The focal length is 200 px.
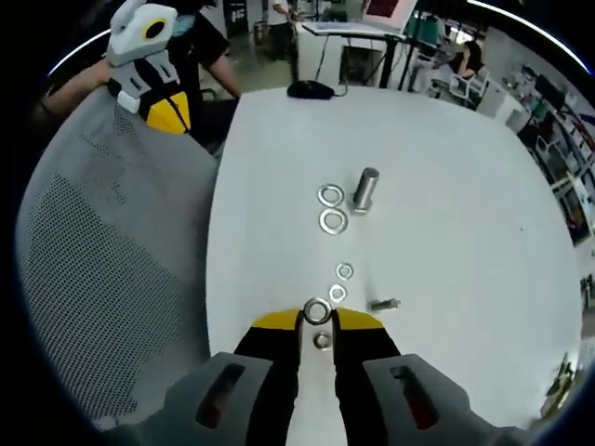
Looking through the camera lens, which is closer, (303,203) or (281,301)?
(281,301)

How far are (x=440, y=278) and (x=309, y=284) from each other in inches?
6.79

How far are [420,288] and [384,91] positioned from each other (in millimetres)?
524

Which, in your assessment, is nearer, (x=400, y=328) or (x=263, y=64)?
(x=400, y=328)

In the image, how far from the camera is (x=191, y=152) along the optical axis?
25.1 cm

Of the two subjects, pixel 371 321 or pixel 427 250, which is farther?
pixel 427 250

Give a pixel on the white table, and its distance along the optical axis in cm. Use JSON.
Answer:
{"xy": [446, 214], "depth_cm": 25.8}

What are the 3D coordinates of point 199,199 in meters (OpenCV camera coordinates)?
(-0.172, -0.036, 0.268)

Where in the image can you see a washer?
[317,312]

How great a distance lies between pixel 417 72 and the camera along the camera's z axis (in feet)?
4.671

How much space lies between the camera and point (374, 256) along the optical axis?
0.228 meters

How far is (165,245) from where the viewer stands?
7.81 inches

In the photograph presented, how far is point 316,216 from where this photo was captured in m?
0.253

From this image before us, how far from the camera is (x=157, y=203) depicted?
0.630 feet

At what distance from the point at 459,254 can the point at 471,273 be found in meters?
0.038

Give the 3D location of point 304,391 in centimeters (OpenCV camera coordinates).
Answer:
(-0.7, 18.2, 15.4)

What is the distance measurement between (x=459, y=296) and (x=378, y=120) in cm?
36.6

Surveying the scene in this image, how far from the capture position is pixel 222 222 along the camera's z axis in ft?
0.810

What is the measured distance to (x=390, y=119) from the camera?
37.1 cm
